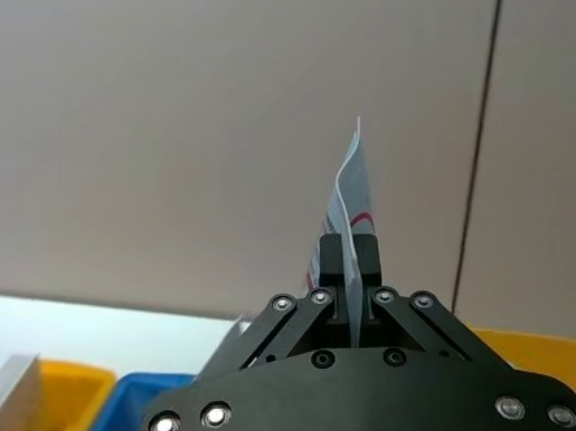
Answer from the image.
The range from the camera to the spot at pixel x=135, y=308 is 62.2 cm.
The depth of the spot at pixel x=514, y=395 is 10.8 cm.
The distance from the camera to the spot at pixel x=415, y=203 is 49.1 cm.
In this image, the depth of the spot at pixel x=336, y=374 is roughly 11.9 cm.
Between the spot at pixel x=135, y=308 and the spot at pixel x=415, y=203, the distance is 35.0 cm.
